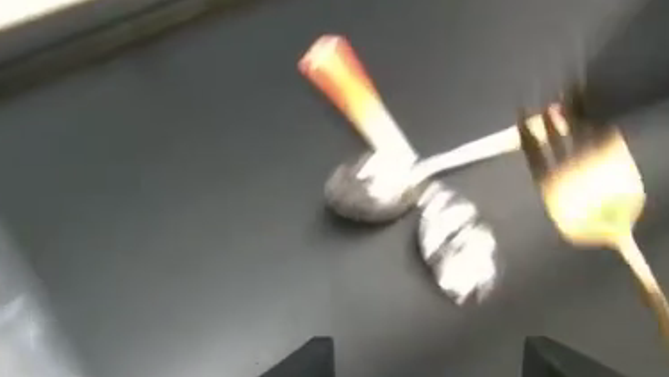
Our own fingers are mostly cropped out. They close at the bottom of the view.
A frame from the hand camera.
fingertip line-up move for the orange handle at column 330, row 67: Left by 1.7 inches; up by 1.8 inches.
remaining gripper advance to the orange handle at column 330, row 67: 12.0 inches.
